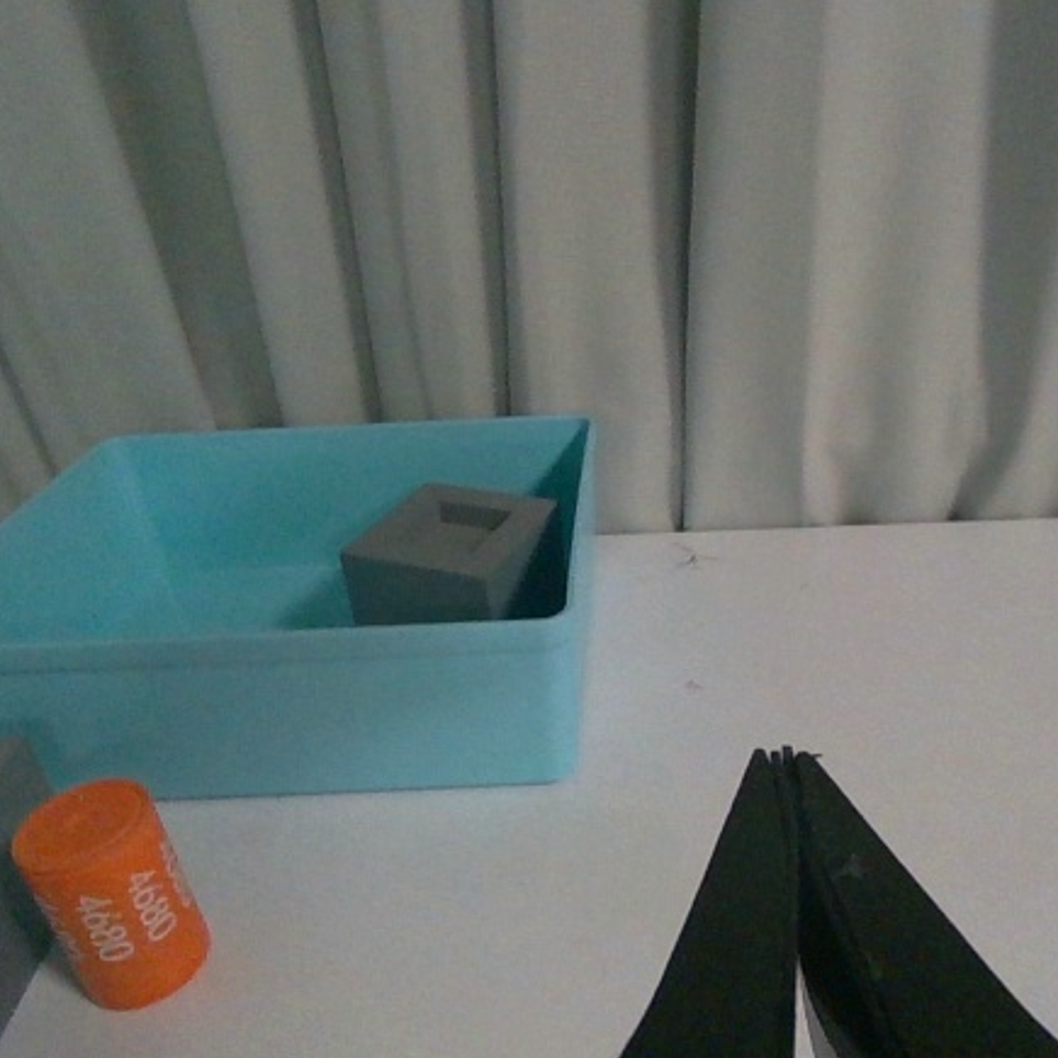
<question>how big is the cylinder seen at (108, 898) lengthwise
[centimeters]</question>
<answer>9.3 cm.</answer>
